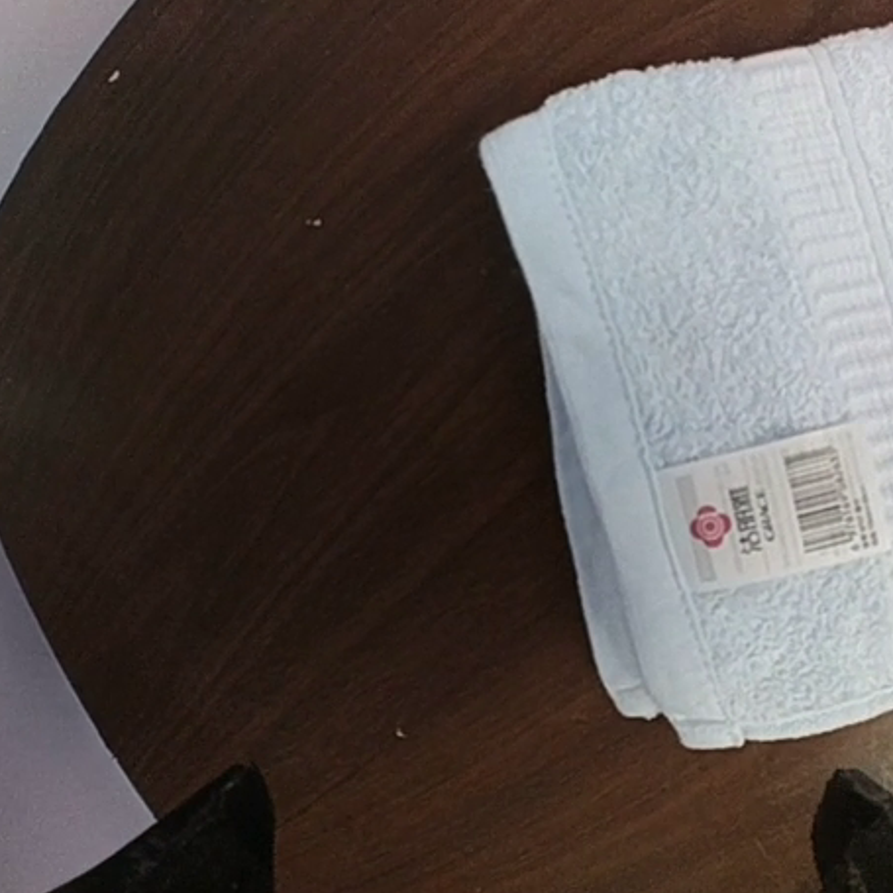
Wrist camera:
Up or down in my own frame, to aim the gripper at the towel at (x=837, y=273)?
up
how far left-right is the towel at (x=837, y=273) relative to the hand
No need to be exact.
right: 7 centimeters
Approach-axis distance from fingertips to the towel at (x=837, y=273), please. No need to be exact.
about 8 centimeters
